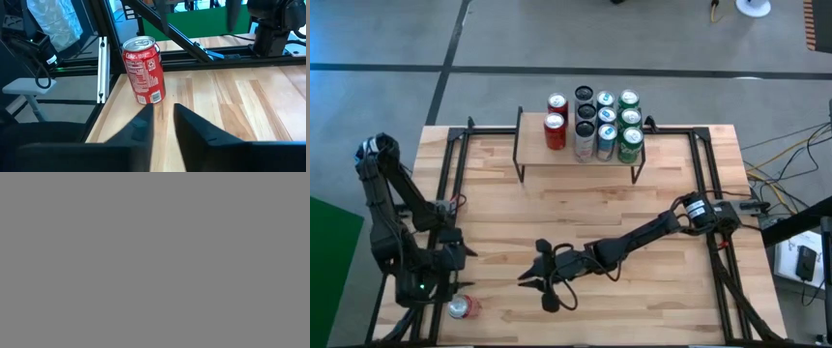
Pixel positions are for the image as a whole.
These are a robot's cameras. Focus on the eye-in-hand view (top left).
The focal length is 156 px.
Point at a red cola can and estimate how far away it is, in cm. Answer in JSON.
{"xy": [144, 69], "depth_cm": 25.2}
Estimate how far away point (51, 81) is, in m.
0.444
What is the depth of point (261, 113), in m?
0.255
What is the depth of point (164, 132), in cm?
25.7
